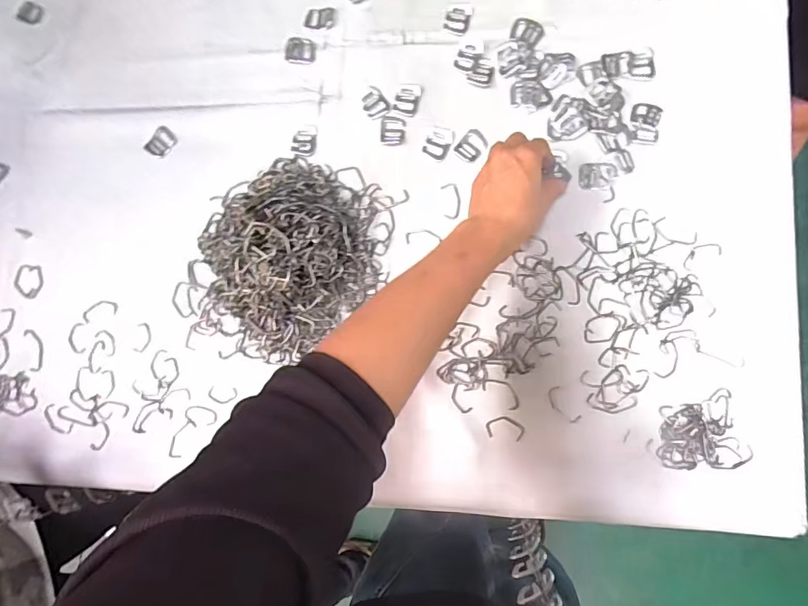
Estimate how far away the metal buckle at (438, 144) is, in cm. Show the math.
Edges: (448, 128), (432, 158)
Actual size ≈ 3.5 cm
Size in pixels = √((448 − 432)² + (158 − 128)²) = 34 px
Focal length ≈ 450 px
Depth = focal length × actual size / size in pixels = 450 × 3.5 / 34 = 46.3 cm
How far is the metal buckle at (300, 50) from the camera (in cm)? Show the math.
Edges: (284, 50), (316, 50)
Actual size ≈ 3.6 cm
Size in pixels = 316 − 284 = 32 px
Depth = focal length × actual size / size in pixels = 450 × 3.6 / 32 = 50.6 cm
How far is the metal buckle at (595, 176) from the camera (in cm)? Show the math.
Edges: (578, 175), (617, 175)
Actual size ≈ 3.9 cm
Size in pixels = 617 − 578 = 39 px
Depth = focal length × actual size / size in pixels = 450 × 3.9 / 39 = 45.0 cm
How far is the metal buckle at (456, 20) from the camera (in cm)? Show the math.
Edges: (464, 3), (455, 36)
Actual size ≈ 3.6 cm
Size in pixels = √((464 − 455)² + (36 − 3)²) = 34 px
Depth = focal length × actual size / size in pixels = 450 × 3.6 / 34 = 47.6 cm
